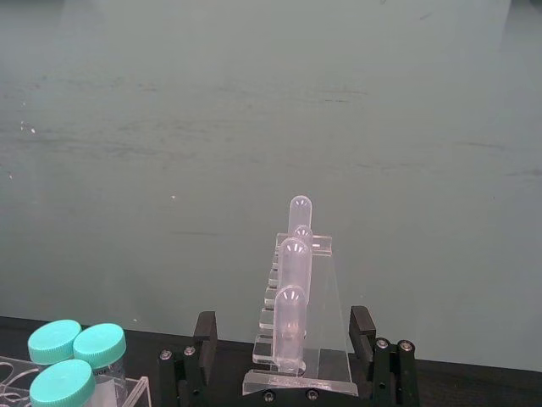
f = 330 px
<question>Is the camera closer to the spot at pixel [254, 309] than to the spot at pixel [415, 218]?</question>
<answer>no</answer>
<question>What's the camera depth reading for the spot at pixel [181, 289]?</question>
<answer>0.835m</answer>
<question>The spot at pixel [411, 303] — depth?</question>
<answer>0.778m</answer>
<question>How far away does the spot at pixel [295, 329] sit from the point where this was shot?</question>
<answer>0.137m</answer>
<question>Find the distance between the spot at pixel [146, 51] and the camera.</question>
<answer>0.649m</answer>
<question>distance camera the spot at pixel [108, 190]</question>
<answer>0.761m</answer>
